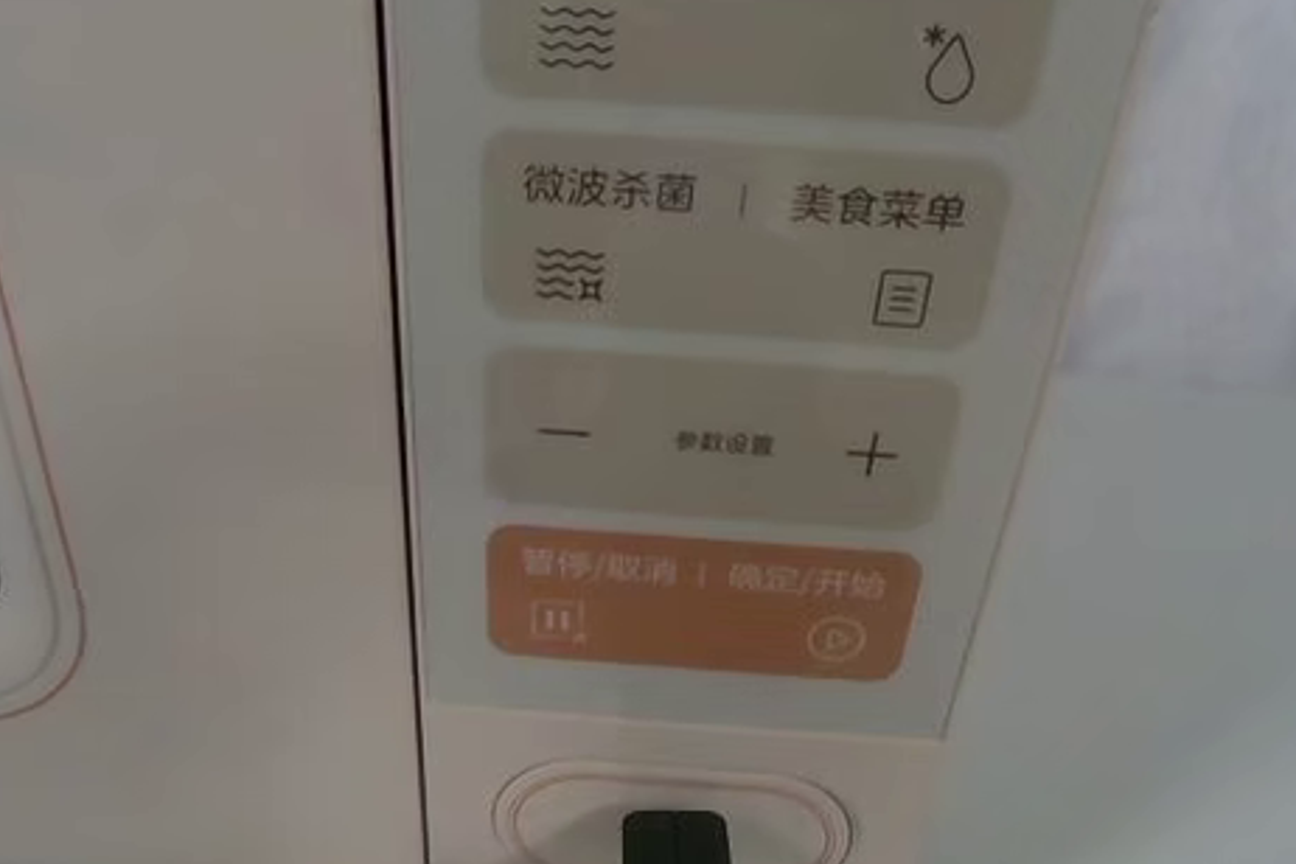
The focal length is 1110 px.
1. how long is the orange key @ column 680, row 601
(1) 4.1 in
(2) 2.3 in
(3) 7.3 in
(2)
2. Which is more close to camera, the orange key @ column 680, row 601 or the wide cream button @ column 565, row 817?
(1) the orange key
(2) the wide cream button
(1)
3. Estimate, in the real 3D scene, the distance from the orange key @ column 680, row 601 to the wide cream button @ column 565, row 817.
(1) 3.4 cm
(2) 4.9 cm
(2)
